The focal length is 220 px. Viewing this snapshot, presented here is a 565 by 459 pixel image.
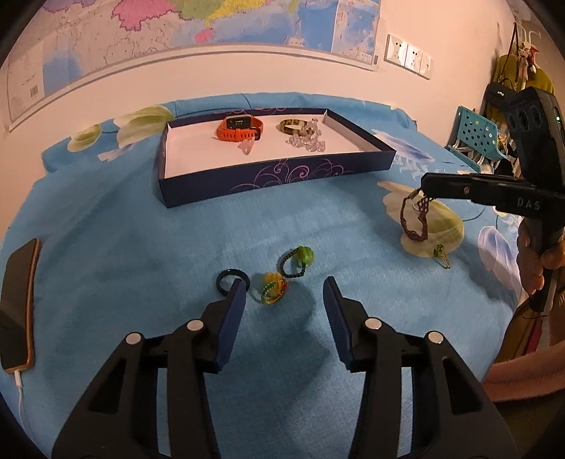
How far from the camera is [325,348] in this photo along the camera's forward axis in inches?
4.45

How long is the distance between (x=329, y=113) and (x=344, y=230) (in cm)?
29.3

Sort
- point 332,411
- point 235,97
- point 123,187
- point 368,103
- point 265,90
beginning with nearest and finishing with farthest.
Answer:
1. point 332,411
2. point 123,187
3. point 235,97
4. point 265,90
5. point 368,103

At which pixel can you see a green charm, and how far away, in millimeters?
(298, 261), 153 millimeters

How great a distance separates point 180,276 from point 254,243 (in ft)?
0.20

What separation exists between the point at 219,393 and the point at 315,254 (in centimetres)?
11.8

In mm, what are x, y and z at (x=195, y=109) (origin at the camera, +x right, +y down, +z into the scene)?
(-167, -223, 341)

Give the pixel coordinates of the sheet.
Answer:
(141, 254)

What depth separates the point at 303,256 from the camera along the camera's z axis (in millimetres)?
151

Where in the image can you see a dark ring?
(230, 279)

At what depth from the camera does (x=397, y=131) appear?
0.46 m

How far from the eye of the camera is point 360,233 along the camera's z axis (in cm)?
18.6

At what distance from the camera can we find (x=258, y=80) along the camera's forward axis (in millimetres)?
370

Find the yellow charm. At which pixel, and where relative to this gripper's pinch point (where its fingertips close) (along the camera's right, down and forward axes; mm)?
(273, 290), offset (-6, 3, -1)

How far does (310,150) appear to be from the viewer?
11.41 inches

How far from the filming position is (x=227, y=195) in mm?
205

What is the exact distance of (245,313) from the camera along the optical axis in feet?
0.41

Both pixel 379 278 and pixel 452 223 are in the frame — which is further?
pixel 452 223

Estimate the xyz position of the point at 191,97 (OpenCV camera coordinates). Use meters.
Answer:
(-0.179, -0.253, 0.339)

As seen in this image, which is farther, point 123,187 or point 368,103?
point 368,103

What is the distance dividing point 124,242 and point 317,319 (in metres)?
0.16

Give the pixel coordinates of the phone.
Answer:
(19, 304)
